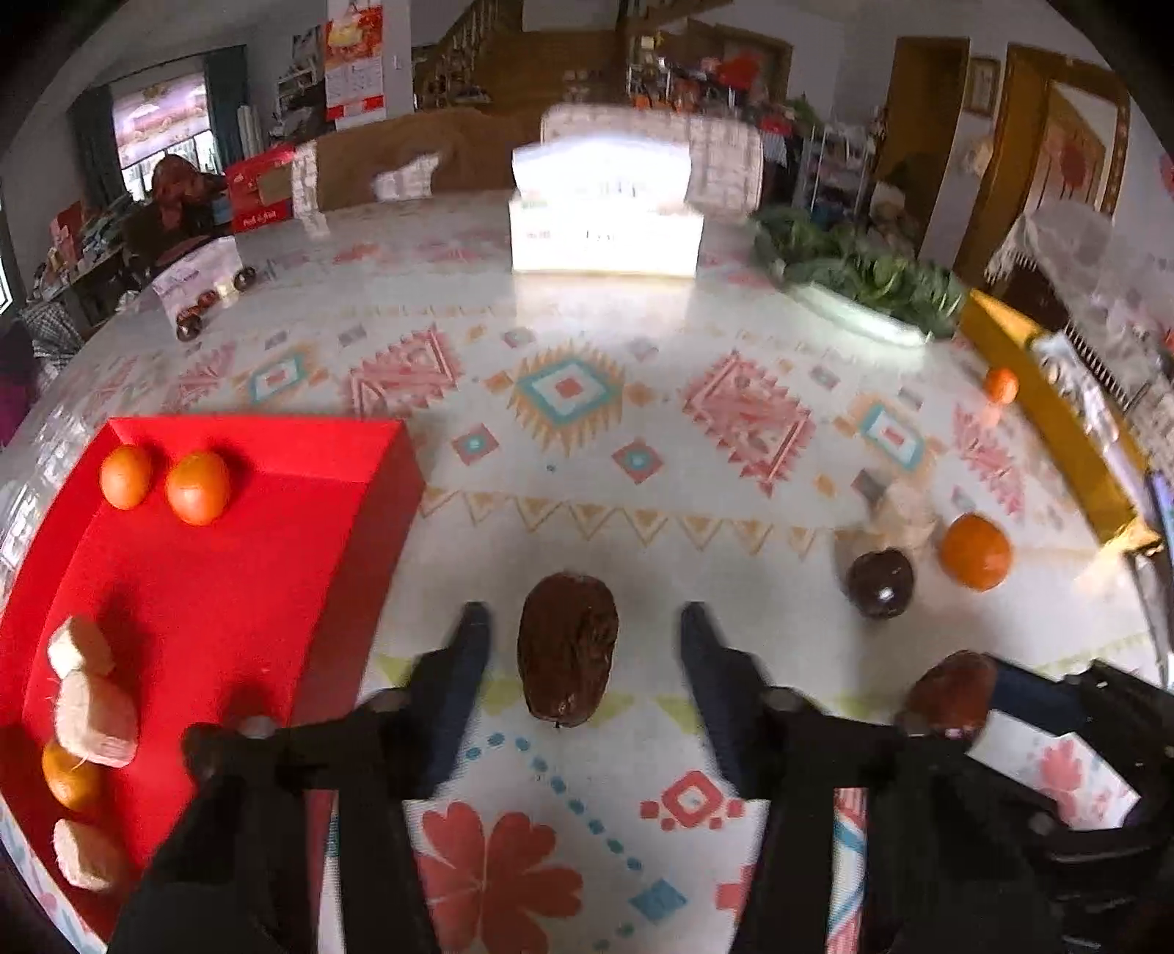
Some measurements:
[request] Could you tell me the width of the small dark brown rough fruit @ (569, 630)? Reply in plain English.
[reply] The small dark brown rough fruit @ (569, 630): about 2.6 centimetres.
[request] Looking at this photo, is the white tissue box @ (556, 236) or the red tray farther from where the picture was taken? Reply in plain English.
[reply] Looks like the white tissue box.
